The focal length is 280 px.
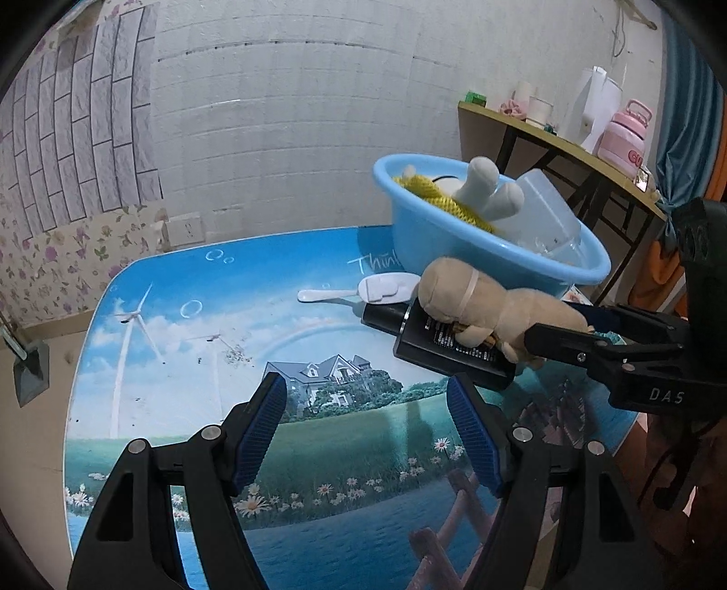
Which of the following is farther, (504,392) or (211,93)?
(211,93)

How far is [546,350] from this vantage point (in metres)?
0.135

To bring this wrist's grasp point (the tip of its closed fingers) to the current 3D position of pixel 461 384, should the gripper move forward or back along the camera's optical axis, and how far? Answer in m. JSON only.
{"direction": "back", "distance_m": 0.028}

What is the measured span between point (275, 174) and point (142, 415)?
71.3 cm

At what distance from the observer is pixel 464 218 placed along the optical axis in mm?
200

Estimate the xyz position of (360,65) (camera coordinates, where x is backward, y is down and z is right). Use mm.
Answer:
(-532, -625, -13)

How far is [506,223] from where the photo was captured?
0.186 meters

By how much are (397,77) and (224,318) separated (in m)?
0.771

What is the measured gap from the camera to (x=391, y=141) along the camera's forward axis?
0.732 meters

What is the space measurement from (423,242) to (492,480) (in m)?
0.175

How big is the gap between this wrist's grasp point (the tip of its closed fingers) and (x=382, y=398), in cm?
5.2

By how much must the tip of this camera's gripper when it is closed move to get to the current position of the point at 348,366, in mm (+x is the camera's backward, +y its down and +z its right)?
(-58, 9, -11)

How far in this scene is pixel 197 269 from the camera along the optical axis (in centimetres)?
24.3

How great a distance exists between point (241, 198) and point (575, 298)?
2.637ft

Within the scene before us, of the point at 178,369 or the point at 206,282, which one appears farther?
the point at 206,282

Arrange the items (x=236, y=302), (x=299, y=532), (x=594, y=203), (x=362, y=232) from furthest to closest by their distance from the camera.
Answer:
(x=594, y=203)
(x=362, y=232)
(x=236, y=302)
(x=299, y=532)

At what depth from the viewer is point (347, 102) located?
60.6 cm

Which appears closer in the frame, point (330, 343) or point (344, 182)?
point (330, 343)

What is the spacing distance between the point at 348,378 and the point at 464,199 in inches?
6.07

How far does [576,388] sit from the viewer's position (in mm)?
191

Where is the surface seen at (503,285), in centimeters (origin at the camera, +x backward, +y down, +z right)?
(-17.5, -1.2, 9.5)

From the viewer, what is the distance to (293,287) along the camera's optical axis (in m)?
0.242

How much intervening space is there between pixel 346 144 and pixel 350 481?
790 mm

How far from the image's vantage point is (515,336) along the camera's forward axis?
0.502 feet

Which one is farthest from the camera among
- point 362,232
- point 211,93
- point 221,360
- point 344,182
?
point 344,182

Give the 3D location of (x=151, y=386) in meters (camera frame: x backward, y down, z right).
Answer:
(-0.148, 0.059, -0.151)

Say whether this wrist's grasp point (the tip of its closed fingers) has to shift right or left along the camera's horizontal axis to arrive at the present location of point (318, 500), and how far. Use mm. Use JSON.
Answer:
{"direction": "left", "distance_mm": 25}
